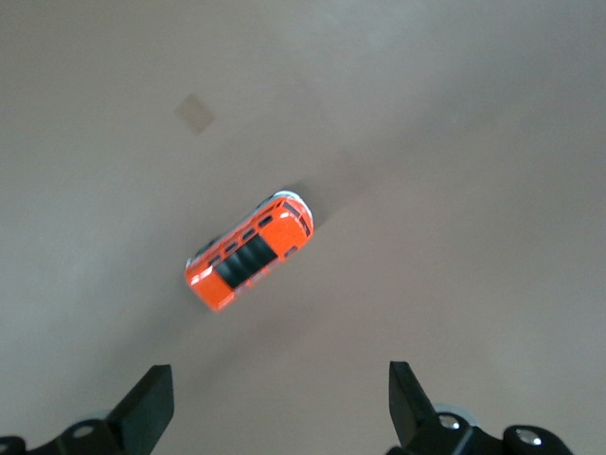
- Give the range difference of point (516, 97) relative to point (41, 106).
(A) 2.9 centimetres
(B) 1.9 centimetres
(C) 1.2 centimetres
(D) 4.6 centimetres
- D
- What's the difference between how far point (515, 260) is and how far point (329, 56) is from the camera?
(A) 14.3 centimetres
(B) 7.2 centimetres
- B
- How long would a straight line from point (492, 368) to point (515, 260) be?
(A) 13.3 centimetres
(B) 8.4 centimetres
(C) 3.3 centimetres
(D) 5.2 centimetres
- A
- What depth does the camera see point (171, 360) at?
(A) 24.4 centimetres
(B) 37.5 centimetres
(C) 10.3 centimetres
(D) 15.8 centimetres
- B
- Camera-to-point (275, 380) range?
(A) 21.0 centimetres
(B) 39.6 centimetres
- B
